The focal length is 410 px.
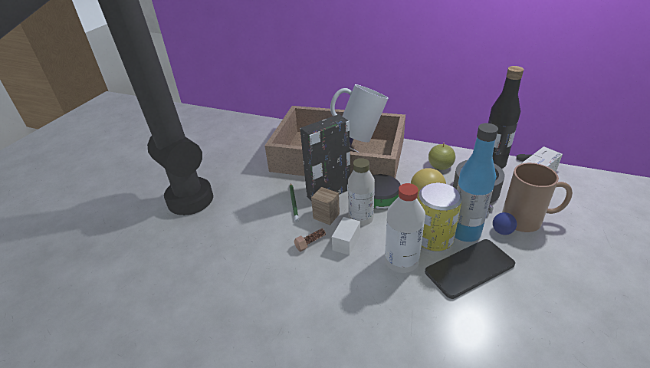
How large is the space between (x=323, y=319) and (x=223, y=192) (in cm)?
41.0

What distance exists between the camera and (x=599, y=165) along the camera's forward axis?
4.175ft

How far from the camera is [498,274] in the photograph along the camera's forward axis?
0.714 m

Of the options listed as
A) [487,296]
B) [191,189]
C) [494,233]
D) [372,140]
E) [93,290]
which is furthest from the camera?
[372,140]

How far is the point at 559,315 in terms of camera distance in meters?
0.649

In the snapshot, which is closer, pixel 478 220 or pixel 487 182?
pixel 487 182

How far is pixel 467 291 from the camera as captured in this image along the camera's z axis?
69.0cm

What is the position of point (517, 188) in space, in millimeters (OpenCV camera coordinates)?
(354, 9, 757)

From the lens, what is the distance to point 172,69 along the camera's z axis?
5.575 feet

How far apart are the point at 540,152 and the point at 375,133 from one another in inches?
15.19

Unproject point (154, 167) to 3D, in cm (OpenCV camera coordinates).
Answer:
(-42.8, -4.1, 103.3)

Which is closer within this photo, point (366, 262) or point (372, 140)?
point (366, 262)

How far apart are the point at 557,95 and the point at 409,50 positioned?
45.1 centimetres

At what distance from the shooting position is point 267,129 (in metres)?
1.157

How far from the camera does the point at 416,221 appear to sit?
661 mm

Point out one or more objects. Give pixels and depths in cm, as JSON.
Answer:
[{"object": "bottle", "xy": [477, 185], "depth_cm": 70.0}, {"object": "bolt", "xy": [306, 240], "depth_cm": 78.2}, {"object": "phone", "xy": [469, 268], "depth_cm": 72.1}, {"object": "can", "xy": [439, 215], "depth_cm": 70.8}]

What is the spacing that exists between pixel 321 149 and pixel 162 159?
1.012 feet

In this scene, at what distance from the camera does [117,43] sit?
672mm
